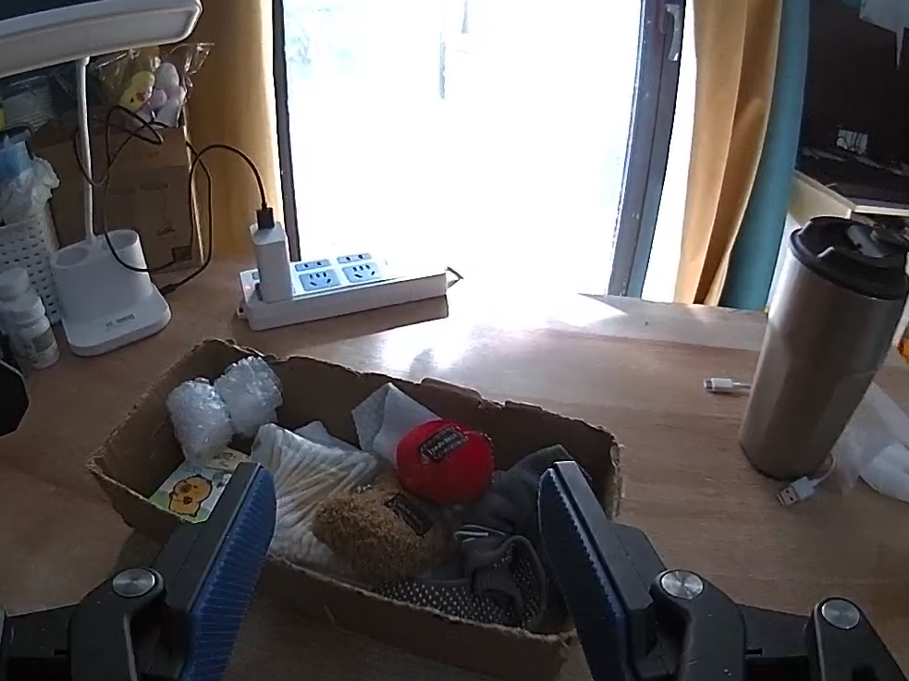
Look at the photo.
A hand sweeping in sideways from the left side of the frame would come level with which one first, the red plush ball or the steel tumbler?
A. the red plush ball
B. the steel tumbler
A
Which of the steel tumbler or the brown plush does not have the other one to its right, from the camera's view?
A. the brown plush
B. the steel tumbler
B
